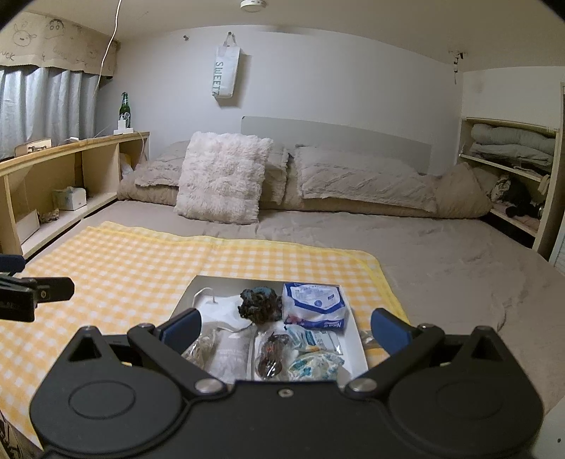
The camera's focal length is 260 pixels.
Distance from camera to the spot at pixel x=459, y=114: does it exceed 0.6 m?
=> yep
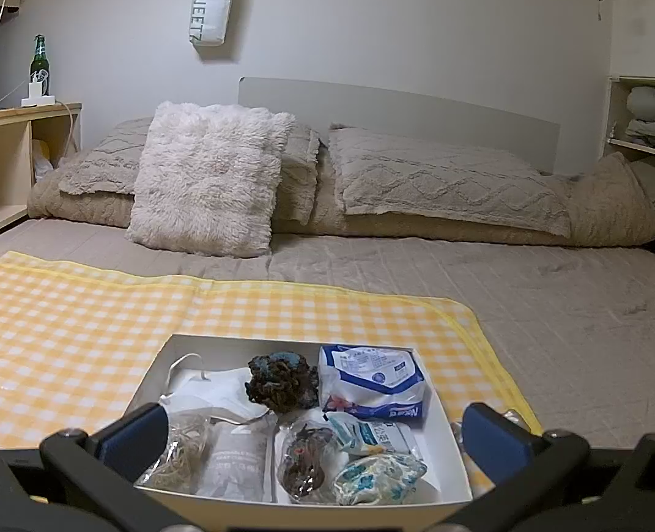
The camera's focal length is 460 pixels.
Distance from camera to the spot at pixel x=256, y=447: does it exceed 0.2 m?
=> yep
